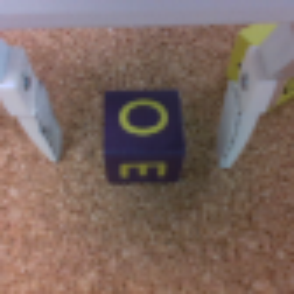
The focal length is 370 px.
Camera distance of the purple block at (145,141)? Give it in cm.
15.8 cm.
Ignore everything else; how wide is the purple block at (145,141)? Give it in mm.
32 mm.
